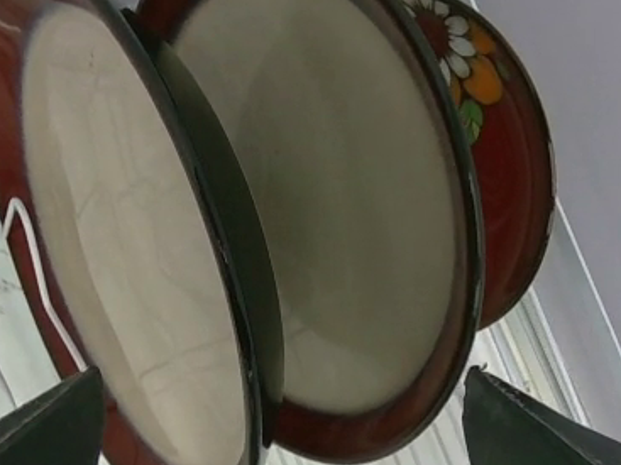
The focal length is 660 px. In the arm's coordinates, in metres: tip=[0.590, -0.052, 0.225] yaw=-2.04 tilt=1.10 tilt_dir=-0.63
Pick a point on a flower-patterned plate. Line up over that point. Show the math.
Flower-patterned plate: pixel (508, 125)
Going straight down, the gripper lands at: (262, 392)
Offset right in the picture ≈ 0.119 m
Offset up in the picture ≈ 0.113 m
Picture right, in the arm's axes = (cos(yaw), sin(yaw)) = (cos(-2.04), sin(-2.04)) = (-0.452, -0.892)
Picture up, in the arm's axes = (-sin(yaw), cos(yaw)) = (0.892, -0.452)
Move = offset right · picture right + offset up · picture up = 0.119 · (-0.452, -0.892) + 0.113 · (0.892, -0.452) = (0.047, -0.157) m
Goal = tip + move = (0.590, -0.052) + (0.047, -0.157) = (0.637, -0.209) m
Length of the move = √(0.047² + (-0.157)²) = 0.164 m
Lined up already (within 0.02 m)? 0.164 ≥ 0.02, so no
